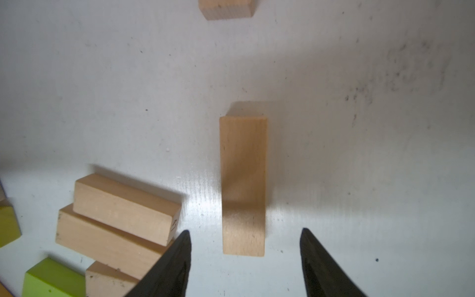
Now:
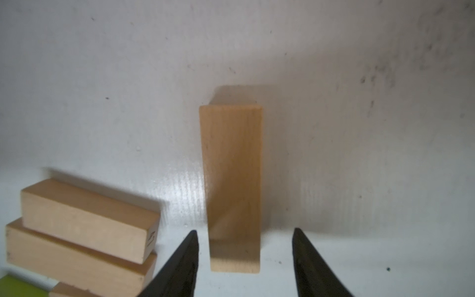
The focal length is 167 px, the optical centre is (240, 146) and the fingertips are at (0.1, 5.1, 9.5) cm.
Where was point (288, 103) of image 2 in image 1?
[288, 115]
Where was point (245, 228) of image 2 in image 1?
[253, 217]
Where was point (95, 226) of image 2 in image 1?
[131, 212]
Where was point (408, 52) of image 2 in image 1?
[381, 77]
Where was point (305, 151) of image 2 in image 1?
[302, 154]
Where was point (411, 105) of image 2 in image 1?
[386, 118]
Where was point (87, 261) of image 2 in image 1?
[121, 243]
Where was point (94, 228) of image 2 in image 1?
[129, 214]
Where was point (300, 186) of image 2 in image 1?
[299, 183]
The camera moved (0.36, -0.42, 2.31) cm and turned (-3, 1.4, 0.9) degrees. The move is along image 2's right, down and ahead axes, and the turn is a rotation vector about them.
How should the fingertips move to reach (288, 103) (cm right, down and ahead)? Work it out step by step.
Match in image 1: (288, 115)
Lens distortion: small
With the camera's turn undone = (288, 115) rotated by (3, -1.4, -0.9) degrees = (284, 105)
Disparity in x = 284 - 288 = -4 px, too small to triangulate
Depth by eye: about 8.8 cm
Right of the camera: about 2.6 cm
Down from the camera: about -2.1 cm
Offset = (right, down, depth) - fingertips = (2.6, -2.1, 8.8) - (0.1, 5.1, 9.5) = (2.5, -7.2, -0.7) cm
Between the fingers? no
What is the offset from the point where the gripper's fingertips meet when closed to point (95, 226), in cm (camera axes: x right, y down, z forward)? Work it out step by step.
Match in image 1: (131, 212)
Lens distortion: small
With the camera's turn undone = (131, 212) rotated by (3, -1.4, -0.9) degrees = (128, 205)
Disparity in x = 128 - 95 = 33 px
Pixels from centre = 128 - 240 = -112 px
Depth = (focal length * move right - pixels from centre * move ahead) / disparity = (167 * 0.36 - (-112) * 2.31) / 33 = (60.12 - (-258.72)) / 33 = 318.84 / 33 = 9.7 cm
Right of the camera: about -8.4 cm
Down from the camera: about 4.4 cm
Offset = (right, down, depth) - fingertips = (-8.4, 4.4, 9.7) - (0.1, 5.1, 9.5) = (-8.5, -0.7, 0.2) cm
Between the fingers? no
